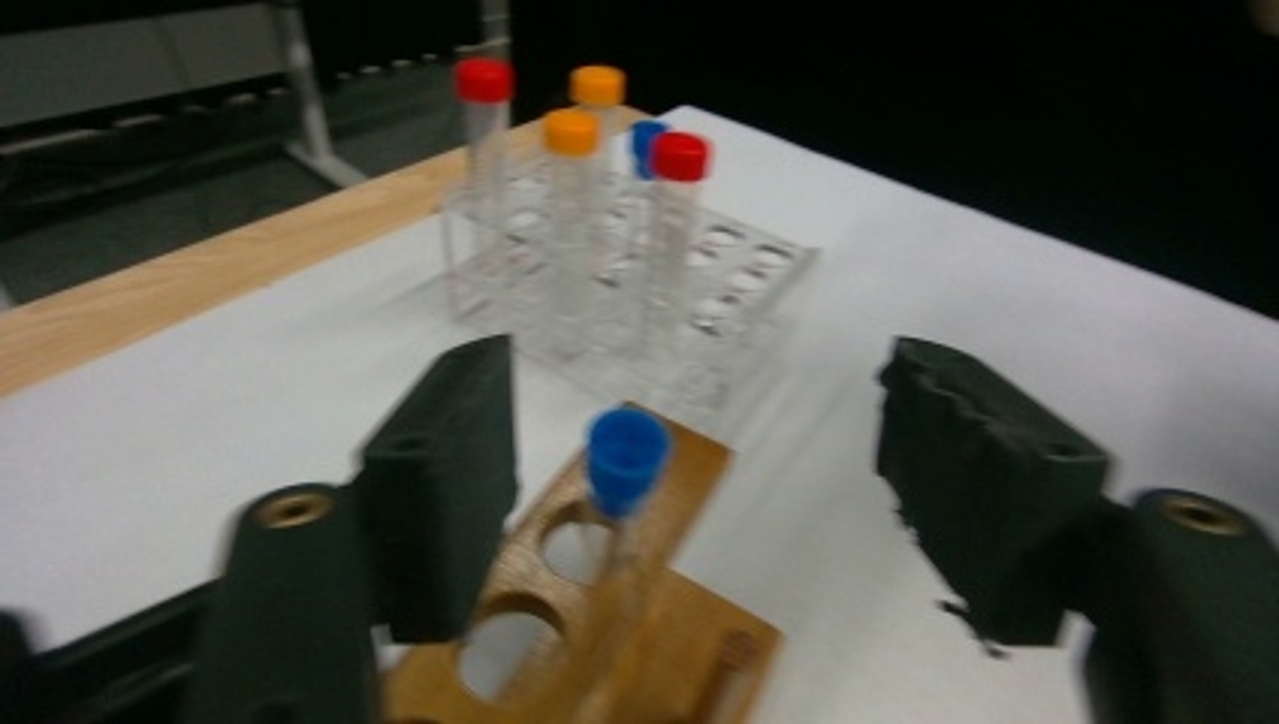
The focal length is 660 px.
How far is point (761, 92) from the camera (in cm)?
109.0
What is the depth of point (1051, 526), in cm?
6.8
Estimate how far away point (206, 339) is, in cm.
31.0
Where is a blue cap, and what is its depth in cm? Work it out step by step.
Position in the image: (628, 441)
Endpoints: (630, 408), (630, 514)
Size in the image = 514 − 408 = 106 px
Physical size ≈ 2.1 cm
Depth = focal length × physical size / size in the image = 660 × 2.1 / 106 = 13.1 cm
